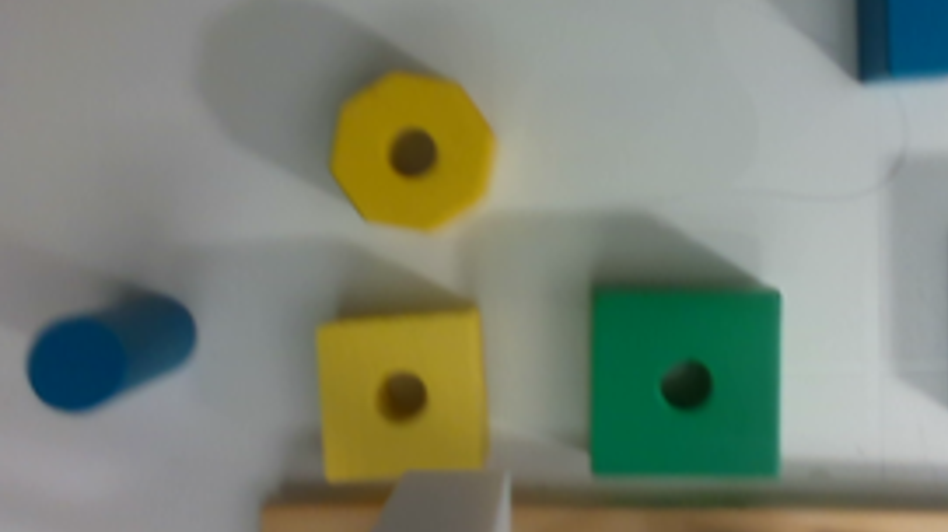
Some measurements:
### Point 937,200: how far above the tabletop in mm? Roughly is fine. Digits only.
0

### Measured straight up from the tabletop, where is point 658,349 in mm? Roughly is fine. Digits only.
29

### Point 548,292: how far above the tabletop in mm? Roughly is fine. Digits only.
0

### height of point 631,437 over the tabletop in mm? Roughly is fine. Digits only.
27

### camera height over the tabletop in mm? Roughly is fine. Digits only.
365

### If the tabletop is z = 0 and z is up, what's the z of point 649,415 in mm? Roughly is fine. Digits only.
28

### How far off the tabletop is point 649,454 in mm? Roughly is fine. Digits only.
28

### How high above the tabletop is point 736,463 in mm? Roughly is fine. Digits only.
29

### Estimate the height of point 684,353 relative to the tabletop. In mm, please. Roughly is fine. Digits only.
29

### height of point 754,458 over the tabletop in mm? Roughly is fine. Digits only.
29

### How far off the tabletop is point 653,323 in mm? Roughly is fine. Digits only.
29

